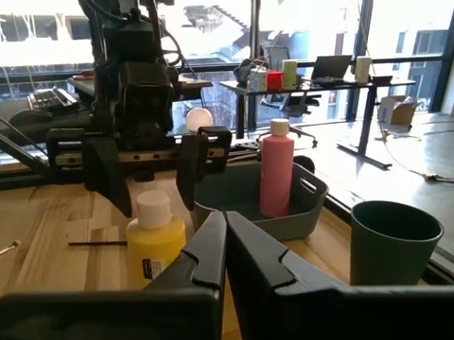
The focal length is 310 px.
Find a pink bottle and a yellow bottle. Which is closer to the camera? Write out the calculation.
Pink bottle: pixel (279, 144), depth ~ 46.9 cm
Yellow bottle: pixel (157, 229), depth ~ 24.5 cm
Compare the depths: 24.5 < 46.9
Closer: yellow bottle
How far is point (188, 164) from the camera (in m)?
0.294
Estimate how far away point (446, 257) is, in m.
1.662
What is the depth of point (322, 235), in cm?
47.0
